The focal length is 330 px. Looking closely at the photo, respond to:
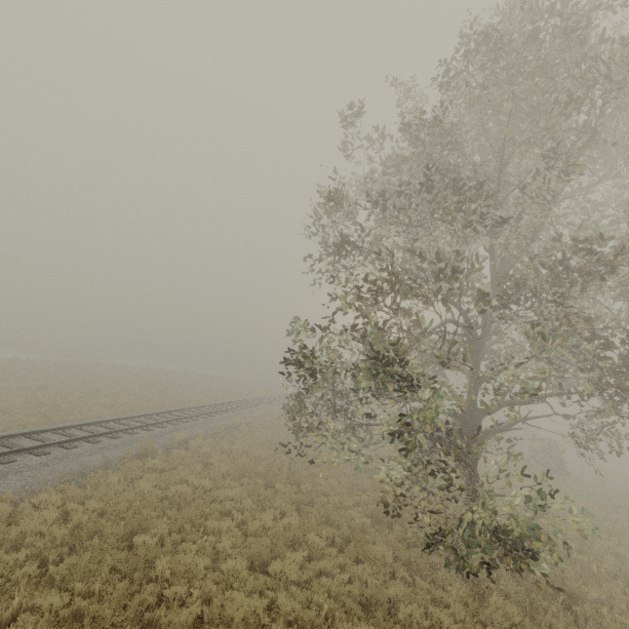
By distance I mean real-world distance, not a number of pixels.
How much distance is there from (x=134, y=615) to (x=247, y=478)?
24.8 feet

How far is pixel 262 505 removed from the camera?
11.3m

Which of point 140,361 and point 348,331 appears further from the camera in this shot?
point 140,361

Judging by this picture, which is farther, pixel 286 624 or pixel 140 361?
pixel 140 361

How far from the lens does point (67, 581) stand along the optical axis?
6.43m

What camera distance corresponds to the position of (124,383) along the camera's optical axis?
31.6 meters

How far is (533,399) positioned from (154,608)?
12.0m

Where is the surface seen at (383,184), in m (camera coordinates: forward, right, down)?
(11.03, 2.31, -4.36)

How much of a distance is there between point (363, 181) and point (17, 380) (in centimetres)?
2752

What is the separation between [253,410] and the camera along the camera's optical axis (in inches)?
1122

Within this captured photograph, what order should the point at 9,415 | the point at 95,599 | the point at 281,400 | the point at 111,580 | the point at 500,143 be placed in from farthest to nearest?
the point at 281,400 → the point at 9,415 → the point at 500,143 → the point at 111,580 → the point at 95,599

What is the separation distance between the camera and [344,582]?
799 cm

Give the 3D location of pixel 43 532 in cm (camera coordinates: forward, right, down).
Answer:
(739, -611, 492)

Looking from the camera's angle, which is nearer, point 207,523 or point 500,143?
point 207,523

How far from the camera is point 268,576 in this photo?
804 centimetres

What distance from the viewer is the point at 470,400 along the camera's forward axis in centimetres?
1196

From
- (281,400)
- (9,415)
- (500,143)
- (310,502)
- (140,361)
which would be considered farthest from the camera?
(140,361)

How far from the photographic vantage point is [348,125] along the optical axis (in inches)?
431

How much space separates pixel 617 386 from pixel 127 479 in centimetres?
1492

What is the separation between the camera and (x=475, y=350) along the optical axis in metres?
11.7

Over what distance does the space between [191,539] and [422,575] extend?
6326 millimetres

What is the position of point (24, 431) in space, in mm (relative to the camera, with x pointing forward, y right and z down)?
(12329, -10897, 4398)

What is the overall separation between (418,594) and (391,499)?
5.38m
